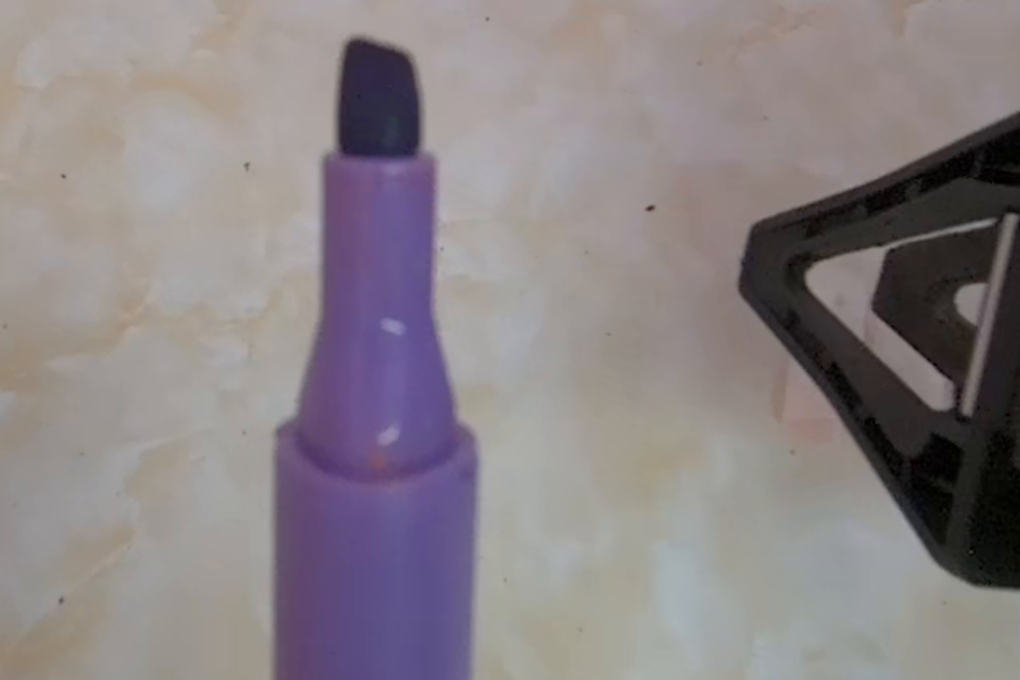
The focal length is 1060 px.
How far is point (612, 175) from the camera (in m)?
0.26
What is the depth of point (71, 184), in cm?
23.2
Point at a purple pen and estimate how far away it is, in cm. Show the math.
Position in the image: (374, 449)
Edge pixels: (275, 592), (473, 595)
Size in the image = sqrt((473 - 275)^2 + (595 - 592)^2) = 198 px
True size ≈ 1.3 cm
Depth = focal length * true size / size in the image = 1060 * 1.3 / 198 = 7.0 cm
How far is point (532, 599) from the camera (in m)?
0.21
